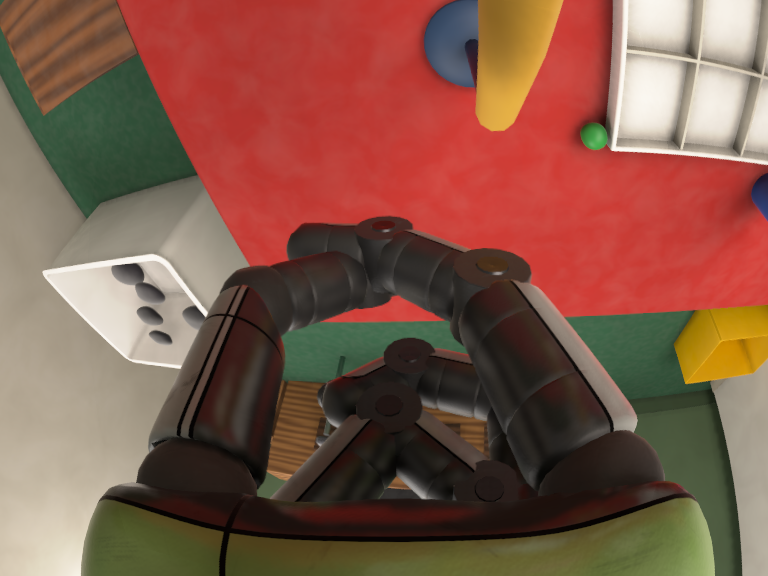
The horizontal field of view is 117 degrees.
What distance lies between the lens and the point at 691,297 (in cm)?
49.5

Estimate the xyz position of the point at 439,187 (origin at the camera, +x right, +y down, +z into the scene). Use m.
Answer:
(0.065, -0.118, 0.429)

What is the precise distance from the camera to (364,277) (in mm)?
99

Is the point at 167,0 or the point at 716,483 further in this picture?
the point at 716,483

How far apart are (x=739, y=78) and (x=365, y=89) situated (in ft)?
1.38

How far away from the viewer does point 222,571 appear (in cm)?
2.6

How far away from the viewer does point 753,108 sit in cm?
23.5

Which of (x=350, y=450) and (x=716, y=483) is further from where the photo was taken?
(x=716, y=483)

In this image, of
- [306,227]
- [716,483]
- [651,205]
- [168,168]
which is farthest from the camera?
[716,483]

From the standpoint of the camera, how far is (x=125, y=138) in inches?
49.17

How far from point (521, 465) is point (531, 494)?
29mm

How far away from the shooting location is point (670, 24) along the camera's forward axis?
22.3 centimetres

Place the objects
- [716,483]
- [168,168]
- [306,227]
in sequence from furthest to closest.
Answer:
[716,483] → [168,168] → [306,227]

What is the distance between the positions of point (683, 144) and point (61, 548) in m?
2.72

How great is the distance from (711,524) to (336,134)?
3253 millimetres

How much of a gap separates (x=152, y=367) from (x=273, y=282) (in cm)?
260.7

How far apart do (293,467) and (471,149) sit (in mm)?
2405

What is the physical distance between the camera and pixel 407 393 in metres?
0.10

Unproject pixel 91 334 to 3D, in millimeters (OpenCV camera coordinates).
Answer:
(-1653, 263, 1676)

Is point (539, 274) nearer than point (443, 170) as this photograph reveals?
No

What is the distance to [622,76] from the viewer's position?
0.26 meters

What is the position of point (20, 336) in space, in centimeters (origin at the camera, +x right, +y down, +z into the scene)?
(-176.3, 23.5, 121.4)

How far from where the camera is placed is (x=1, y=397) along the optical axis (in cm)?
105.8
